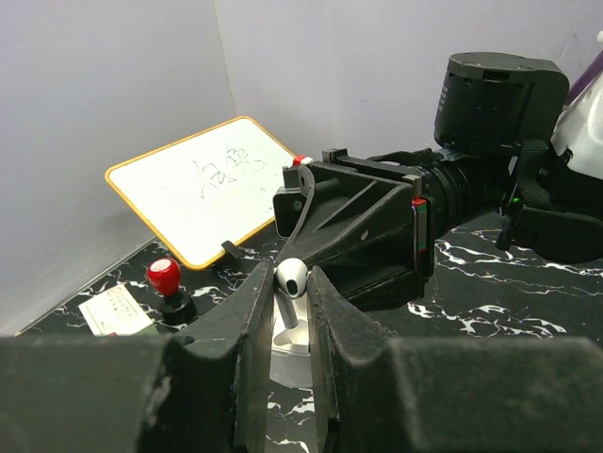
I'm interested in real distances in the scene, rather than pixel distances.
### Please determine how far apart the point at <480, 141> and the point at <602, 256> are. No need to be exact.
About 11 cm

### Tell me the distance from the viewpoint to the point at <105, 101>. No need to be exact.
About 56 cm

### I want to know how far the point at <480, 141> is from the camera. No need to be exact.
About 24 cm

